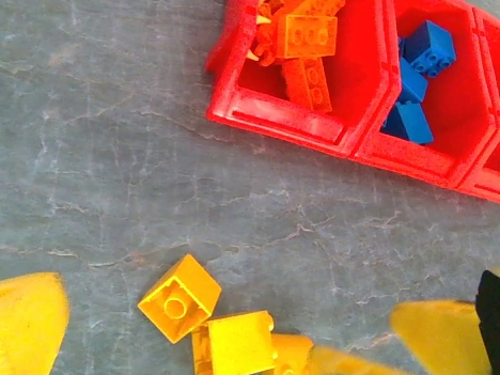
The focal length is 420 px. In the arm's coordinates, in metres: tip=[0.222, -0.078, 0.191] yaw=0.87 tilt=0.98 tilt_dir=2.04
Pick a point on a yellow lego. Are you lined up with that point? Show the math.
Yellow lego: at (180, 301)
Spot straight below the gripper: (111, 312)
Error right in the image ≈ 0.033 m
Error up in the image ≈ 0.006 m
Image right, in the arm's axes = (cos(yaw), sin(yaw)) = (cos(0.87), sin(0.87)) = (0.645, 0.764)
Image up, in the arm's axes = (-sin(yaw), cos(yaw)) = (-0.764, 0.645)
Move = error right × image right + error up × image up = 0.033 × (0.645, 0.764) + 0.006 × (-0.764, 0.645) = (0.017, 0.029) m
Target = tip + move = (0.222, -0.078) + (0.017, 0.029) = (0.239, -0.049) m
Length of the move = √(0.017² + 0.029²) = 0.034 m
Lined up (within 0.02 m)? 0.034 ≥ 0.02, so no
